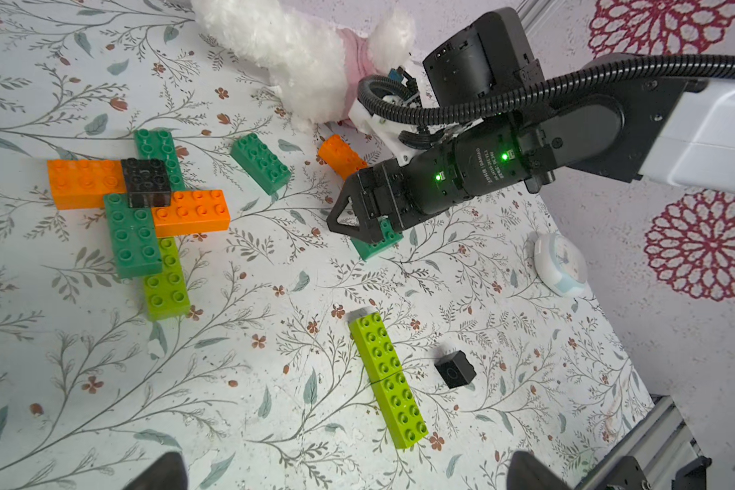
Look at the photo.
[request] Numbering them 1 and 2 from the right in this photo, which gets number 1, the black square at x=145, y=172 or the short lime brick at x=370, y=334?
[reply] the short lime brick
[request] On a centred gripper, which side is a bumper pad against the black square least needed, left or right?
[reply] right
